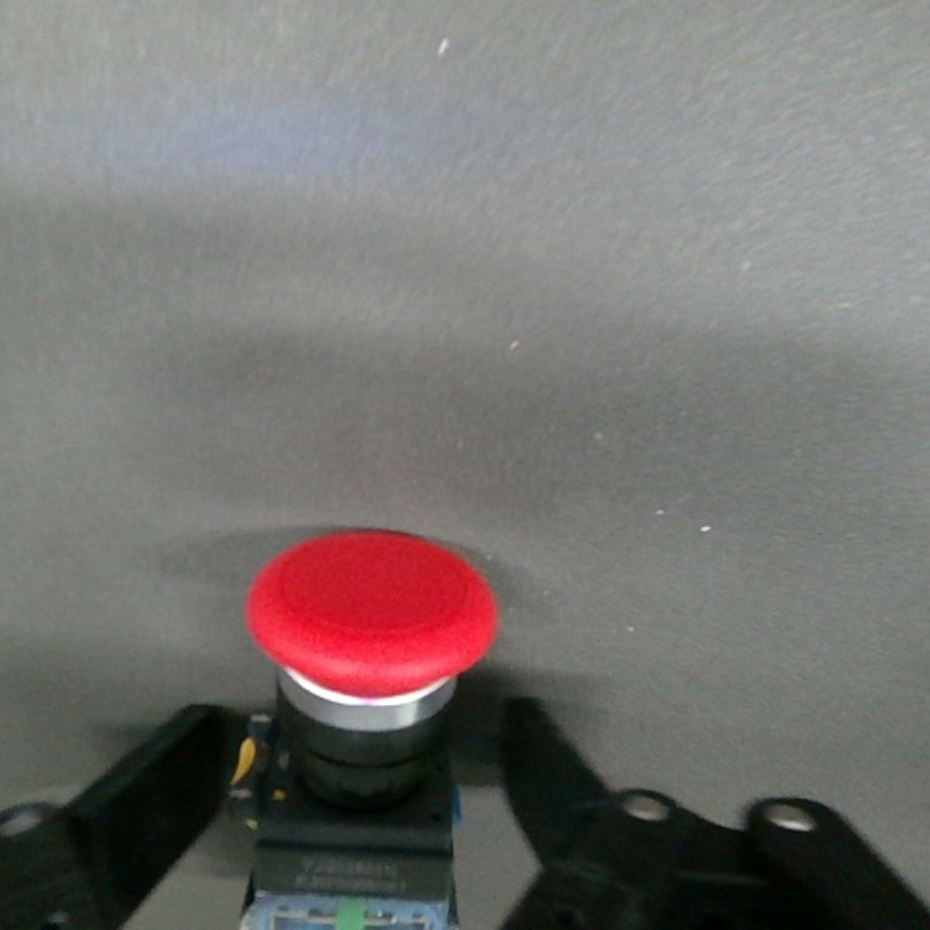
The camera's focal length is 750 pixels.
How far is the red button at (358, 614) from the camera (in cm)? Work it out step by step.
Real size ≈ 3.8 cm
Opposite edges: (248, 614), (495, 614)
Apparent size = 495 − 248 = 247 px
Depth = focal length × real size ÷ apparent size = 750 × 3.8 ÷ 247 = 11.5 cm
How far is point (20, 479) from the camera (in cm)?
13.5
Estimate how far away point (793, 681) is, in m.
0.149
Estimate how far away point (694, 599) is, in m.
0.143
